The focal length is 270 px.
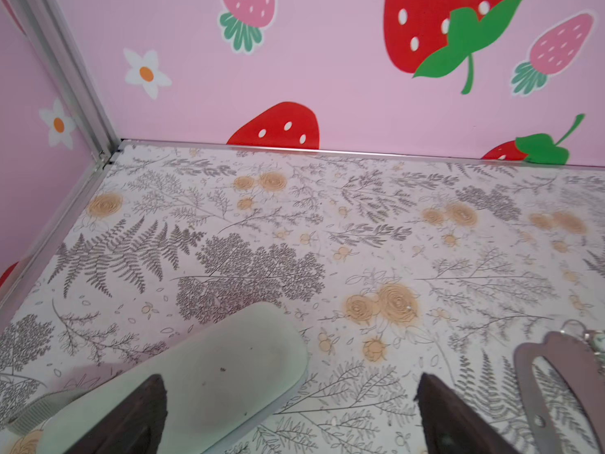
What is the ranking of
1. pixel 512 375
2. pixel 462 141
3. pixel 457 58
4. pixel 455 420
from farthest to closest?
1. pixel 462 141
2. pixel 457 58
3. pixel 512 375
4. pixel 455 420

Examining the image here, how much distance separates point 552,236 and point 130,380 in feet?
1.59

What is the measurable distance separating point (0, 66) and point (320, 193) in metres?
0.38

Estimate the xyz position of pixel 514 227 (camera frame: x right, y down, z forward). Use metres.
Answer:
(0.278, 0.001, 0.370)

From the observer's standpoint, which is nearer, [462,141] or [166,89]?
[166,89]

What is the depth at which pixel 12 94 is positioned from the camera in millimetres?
299

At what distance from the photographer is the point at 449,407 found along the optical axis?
76mm

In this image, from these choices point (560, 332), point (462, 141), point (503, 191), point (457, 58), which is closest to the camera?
point (560, 332)

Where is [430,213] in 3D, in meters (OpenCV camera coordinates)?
(0.170, -0.017, 0.374)

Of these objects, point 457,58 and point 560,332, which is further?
point 457,58

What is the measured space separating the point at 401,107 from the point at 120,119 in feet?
1.44

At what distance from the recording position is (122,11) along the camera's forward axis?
0.34 meters

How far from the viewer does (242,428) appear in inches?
7.16

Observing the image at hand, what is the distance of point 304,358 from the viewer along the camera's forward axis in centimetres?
20.6

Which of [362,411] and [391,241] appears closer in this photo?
[362,411]

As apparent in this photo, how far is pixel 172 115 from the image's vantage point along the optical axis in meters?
0.43

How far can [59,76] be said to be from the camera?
35.3 centimetres

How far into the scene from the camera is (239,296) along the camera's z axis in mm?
276

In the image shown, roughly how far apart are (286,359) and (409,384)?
11.7cm

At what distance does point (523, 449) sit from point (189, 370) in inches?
10.33

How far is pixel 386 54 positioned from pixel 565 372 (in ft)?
1.27

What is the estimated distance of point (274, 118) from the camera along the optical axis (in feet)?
1.45

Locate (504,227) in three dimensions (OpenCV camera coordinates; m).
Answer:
(0.264, 0.001, 0.369)
